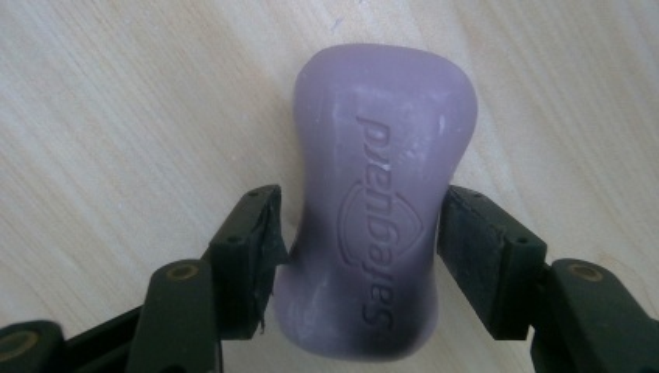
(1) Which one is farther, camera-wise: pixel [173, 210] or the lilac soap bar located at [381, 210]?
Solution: My answer is pixel [173, 210].
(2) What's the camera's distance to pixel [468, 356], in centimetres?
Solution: 14.2 centimetres.
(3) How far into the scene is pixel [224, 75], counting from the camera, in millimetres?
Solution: It's roughly 114 millimetres from the lens.
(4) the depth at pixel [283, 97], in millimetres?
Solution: Looks like 117 millimetres.
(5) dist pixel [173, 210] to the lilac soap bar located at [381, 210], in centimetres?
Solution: I get 8.1 centimetres.
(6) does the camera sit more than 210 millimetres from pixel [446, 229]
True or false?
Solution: false
